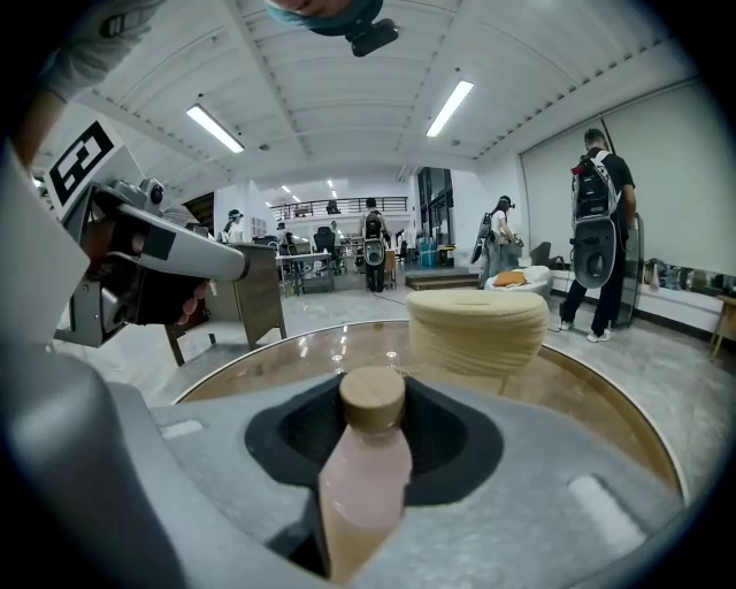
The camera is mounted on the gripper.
The distance from the camera to the point at (516,200) is 8.6 feet.
Of the point at (508,260) and the point at (332,158), the camera is farther from the point at (332,158).
The distance from the camera to the point at (329,282) is 12.6 feet.
The range offset of the point at (343,184) beyond the point at (342,152) is 8.4 feet.
Relative to the camera, the point at (483,150) sits at a depth of 9.5 feet.
